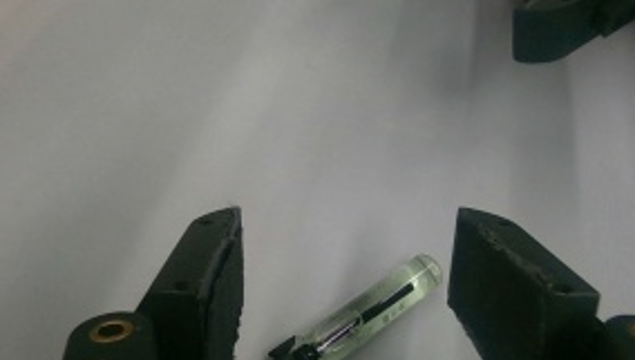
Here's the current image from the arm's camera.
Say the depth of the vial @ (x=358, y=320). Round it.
12 cm
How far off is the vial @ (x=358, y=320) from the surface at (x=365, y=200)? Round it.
4 cm
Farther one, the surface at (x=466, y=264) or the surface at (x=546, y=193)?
the surface at (x=546, y=193)
